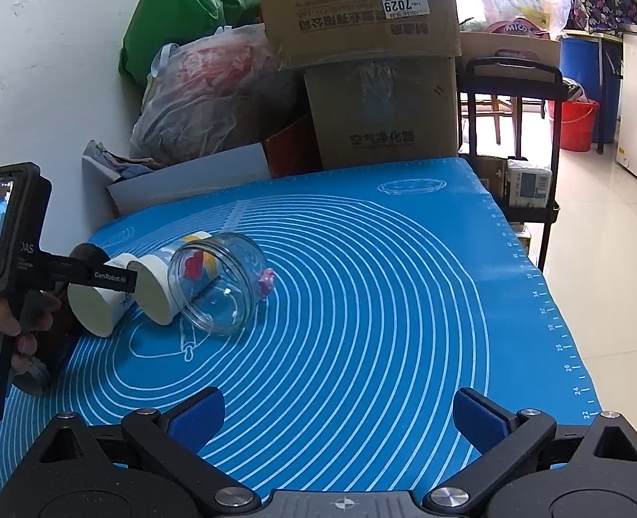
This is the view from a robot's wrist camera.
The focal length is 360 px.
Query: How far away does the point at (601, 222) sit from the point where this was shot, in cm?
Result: The point at (601, 222) sits about 109.7 cm away.
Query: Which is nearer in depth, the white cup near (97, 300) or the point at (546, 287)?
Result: The point at (546, 287) is nearer the lens.
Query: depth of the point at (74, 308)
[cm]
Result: It's about 32.0 cm away.
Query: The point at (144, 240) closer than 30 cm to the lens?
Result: No
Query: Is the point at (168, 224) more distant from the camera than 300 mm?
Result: Yes
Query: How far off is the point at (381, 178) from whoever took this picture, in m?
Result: 0.517 m or so.
